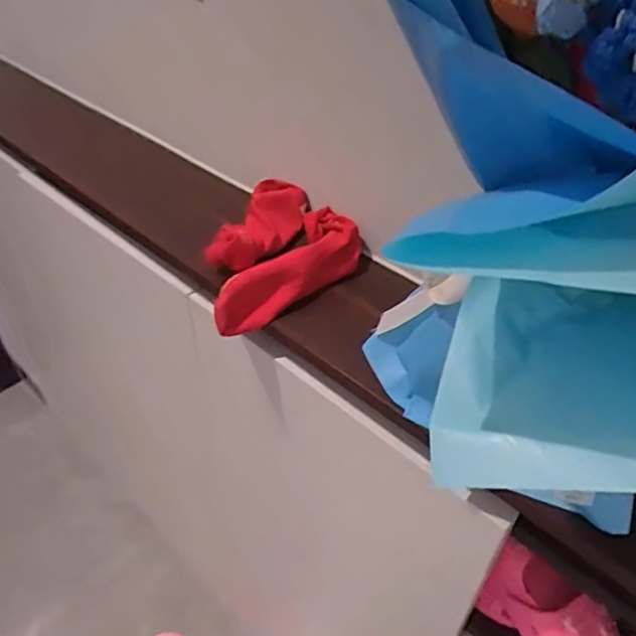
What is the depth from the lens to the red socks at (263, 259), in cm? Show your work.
Edges: (213, 317), (358, 228)
Physical size across the view ≈ 18.7 cm
Apparent size = √((358 - 213)² + (317 - 228)²) = 170 px
Focal length ≈ 580 px
Depth = focal length · physical size / apparent size = 580 · 18.7 / 170 = 63.8 cm
